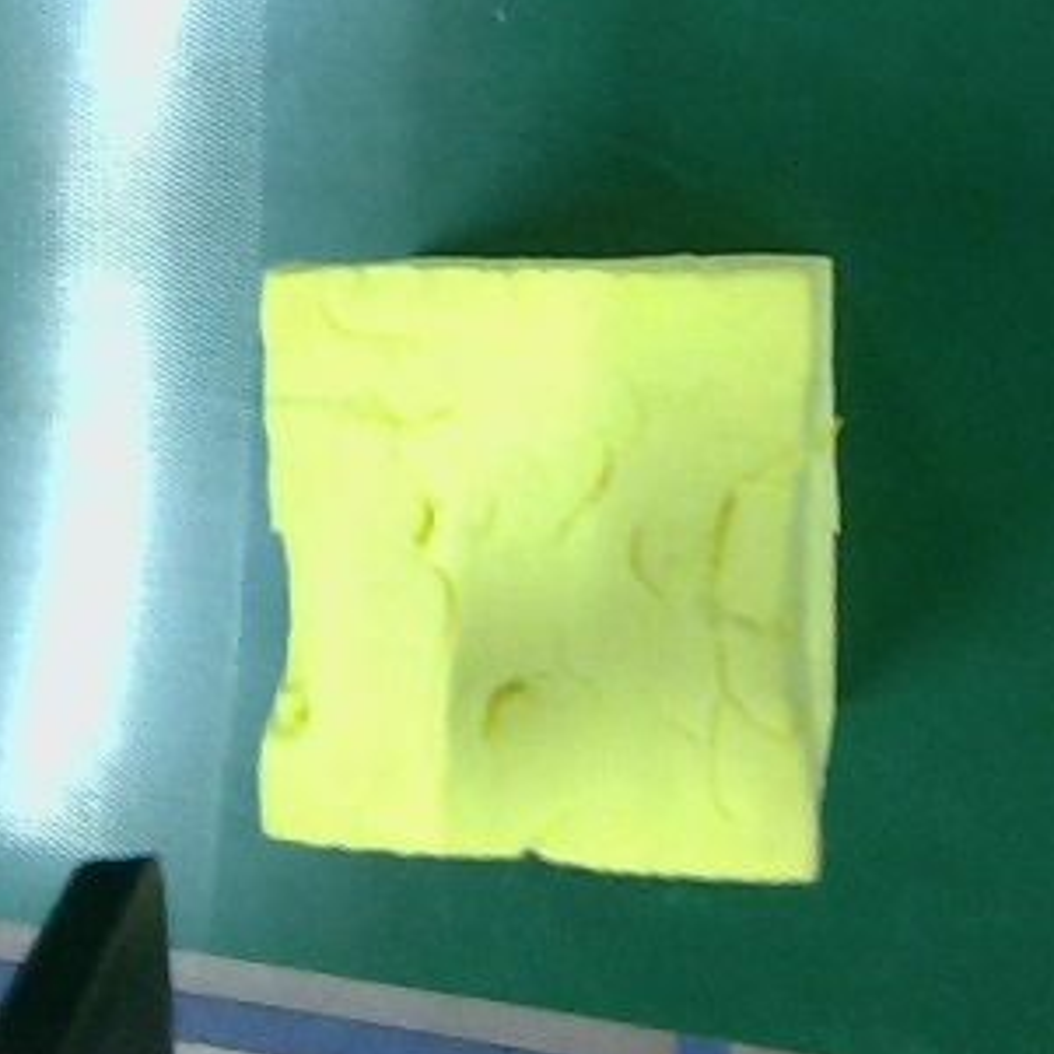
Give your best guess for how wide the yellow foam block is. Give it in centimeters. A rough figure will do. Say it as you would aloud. Six centimetres
